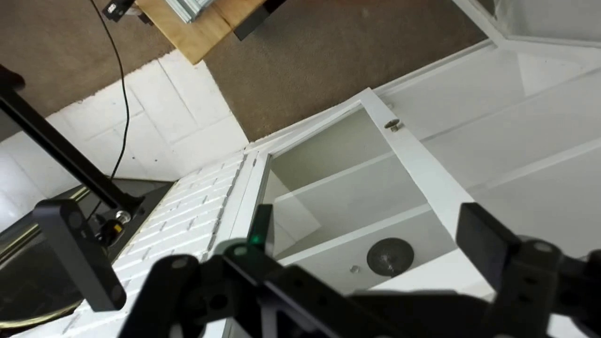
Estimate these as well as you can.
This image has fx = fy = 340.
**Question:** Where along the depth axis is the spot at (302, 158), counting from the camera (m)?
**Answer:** 1.38

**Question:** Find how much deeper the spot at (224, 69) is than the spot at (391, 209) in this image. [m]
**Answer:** 0.35

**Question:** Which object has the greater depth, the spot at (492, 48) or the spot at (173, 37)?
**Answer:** spot at (492, 48)

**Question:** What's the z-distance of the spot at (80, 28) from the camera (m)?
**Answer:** 1.29

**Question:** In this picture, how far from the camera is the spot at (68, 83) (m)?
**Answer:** 1.38

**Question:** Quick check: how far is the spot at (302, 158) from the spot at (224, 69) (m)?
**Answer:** 0.46

